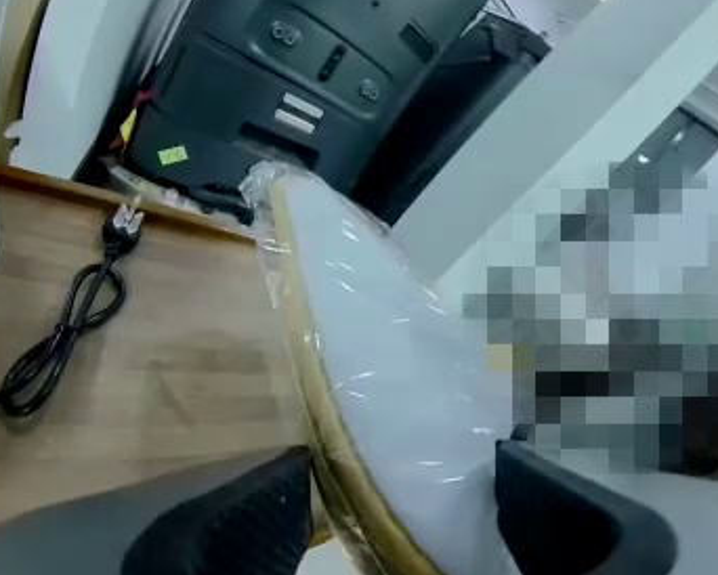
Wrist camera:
Quick one: the white label seen at x=286, y=116 nearer the lens than the surface at x=397, y=519? Not visible? Then just say None.
no
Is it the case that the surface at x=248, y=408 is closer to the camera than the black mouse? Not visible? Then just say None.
None
Say how far the surface at x=364, y=448 is from the surface at x=408, y=36. No need to be exact.
32 inches
Which of the surface at x=267, y=326 and the surface at x=326, y=30 is at the greater distance from the camera?
the surface at x=326, y=30
Can you see a small yellow-green sticker?
yes
